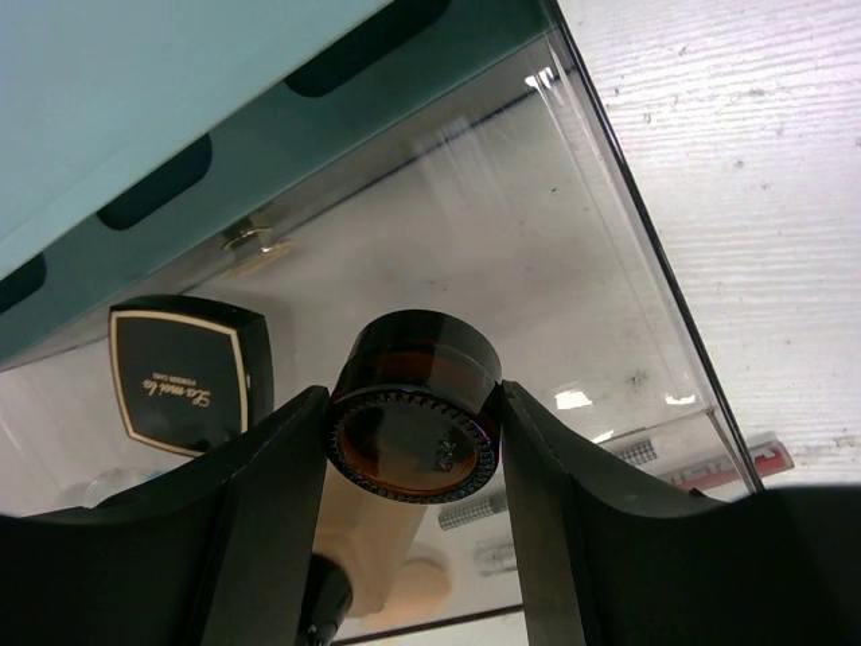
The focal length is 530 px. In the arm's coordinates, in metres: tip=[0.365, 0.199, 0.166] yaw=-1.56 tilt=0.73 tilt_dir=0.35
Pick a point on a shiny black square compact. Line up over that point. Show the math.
Shiny black square compact: at (190, 357)
Going straight down, the gripper lands at: (414, 395)
Gap right in the image ≈ -0.104 m
Gap up in the image ≈ -0.003 m
Image right, in the arm's axes = (cos(yaw), sin(yaw)) = (cos(-1.56), sin(-1.56)) = (0.011, -1.000)
Image up, in the arm's axes = (-sin(yaw), cos(yaw)) = (1.000, 0.011)
Move = gap right · image right + gap up · image up = -0.104 · (0.011, -1.000) + (-0.003) · (1.000, 0.011) = (-0.004, 0.104) m
New position = tip + move = (0.365, 0.199) + (-0.004, 0.104) = (0.361, 0.303) m
Length of the move = √((-0.004)² + 0.104²) = 0.104 m
Already lined up (within 0.02 m)? 0.104 ≥ 0.02, so no
